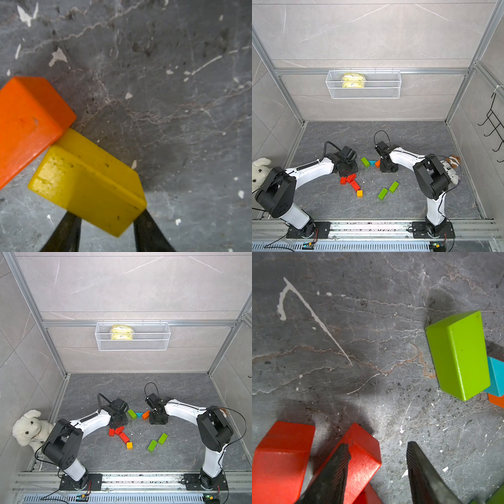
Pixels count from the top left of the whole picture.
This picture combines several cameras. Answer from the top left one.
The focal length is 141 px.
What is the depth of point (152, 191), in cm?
10.6
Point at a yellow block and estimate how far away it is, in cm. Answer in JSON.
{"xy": [87, 185], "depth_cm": 7.1}
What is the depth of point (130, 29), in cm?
7.7
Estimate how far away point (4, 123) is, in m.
0.061
